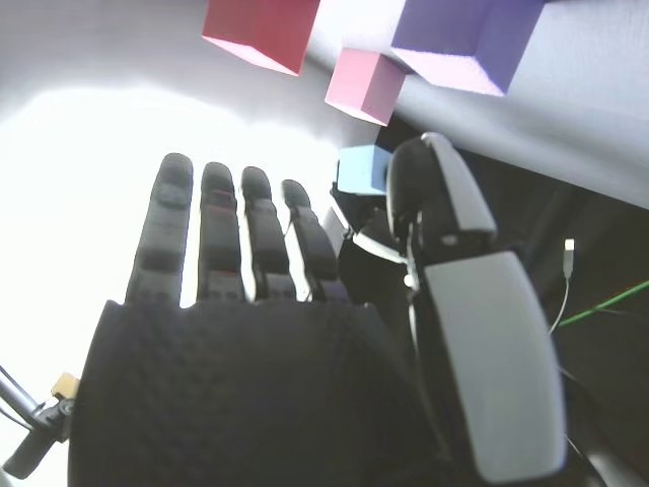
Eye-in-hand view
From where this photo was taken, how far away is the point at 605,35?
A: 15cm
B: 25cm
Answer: A: 15cm
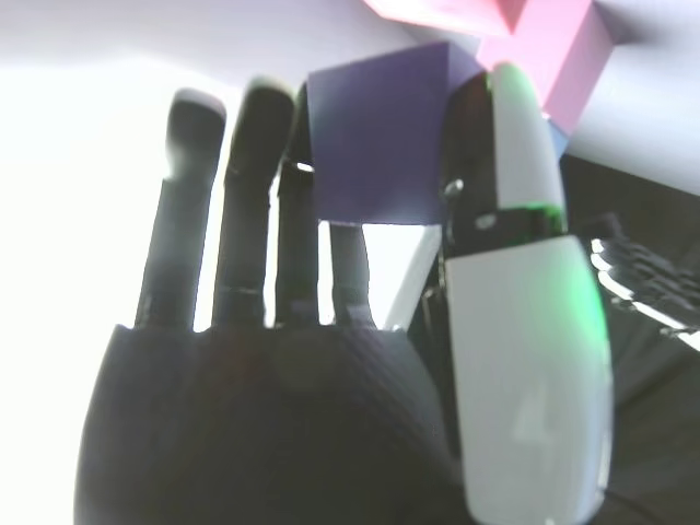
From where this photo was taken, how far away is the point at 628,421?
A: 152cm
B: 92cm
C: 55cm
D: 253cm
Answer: C: 55cm
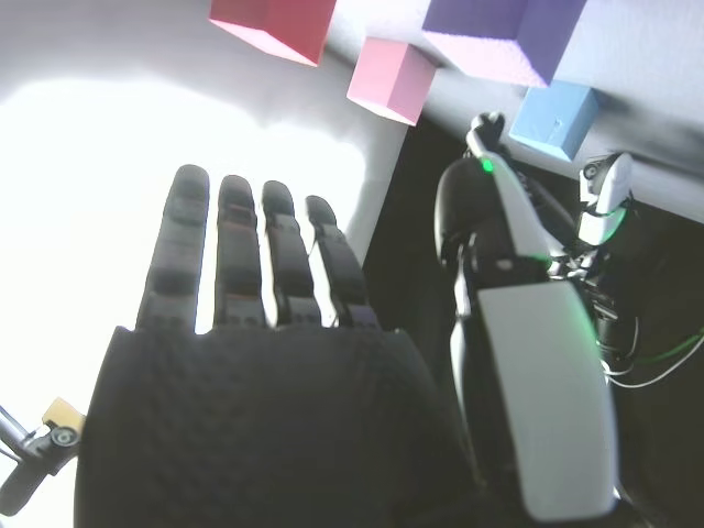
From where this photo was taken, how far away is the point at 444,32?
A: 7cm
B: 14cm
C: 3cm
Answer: B: 14cm
